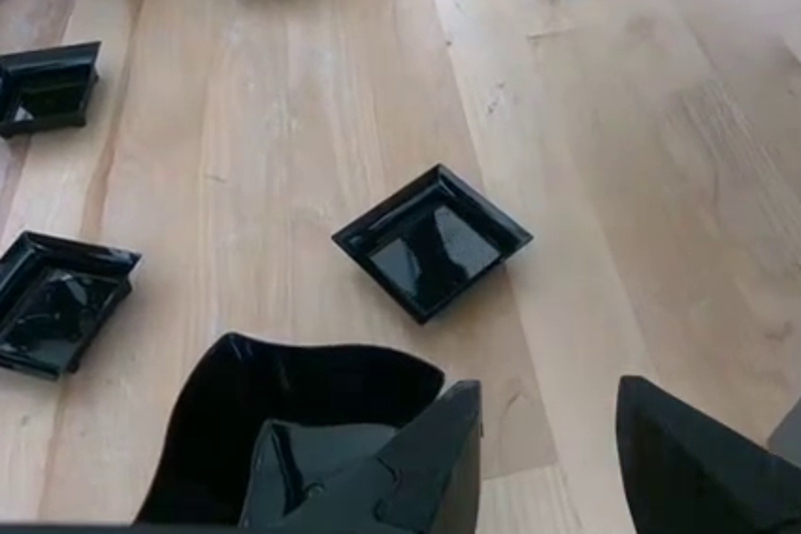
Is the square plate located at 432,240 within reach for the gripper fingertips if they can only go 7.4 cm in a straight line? no
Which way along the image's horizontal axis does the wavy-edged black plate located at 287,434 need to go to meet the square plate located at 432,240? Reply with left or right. right
